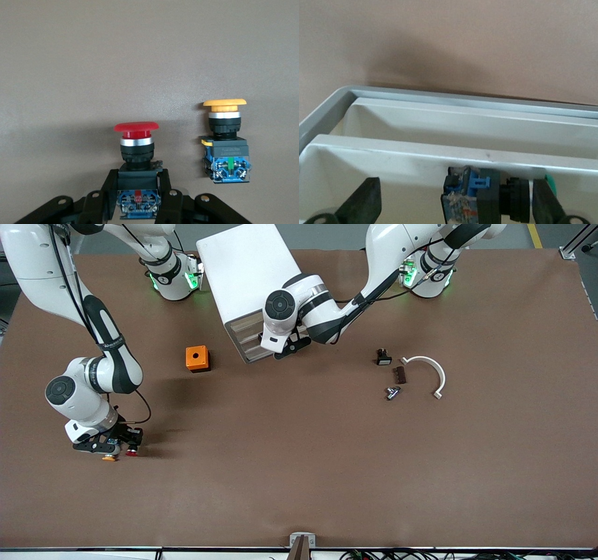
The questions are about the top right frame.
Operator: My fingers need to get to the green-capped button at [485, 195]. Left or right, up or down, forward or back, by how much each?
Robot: Right by 18 millimetres, down by 4 millimetres, forward by 5 millimetres
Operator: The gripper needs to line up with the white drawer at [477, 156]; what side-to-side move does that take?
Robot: Right by 14 millimetres
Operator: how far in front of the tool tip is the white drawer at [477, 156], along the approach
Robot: 21 millimetres
